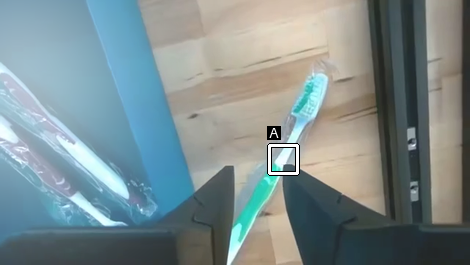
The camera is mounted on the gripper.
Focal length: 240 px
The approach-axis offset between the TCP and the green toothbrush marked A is 5.1 cm.
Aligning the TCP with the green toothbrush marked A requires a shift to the right.
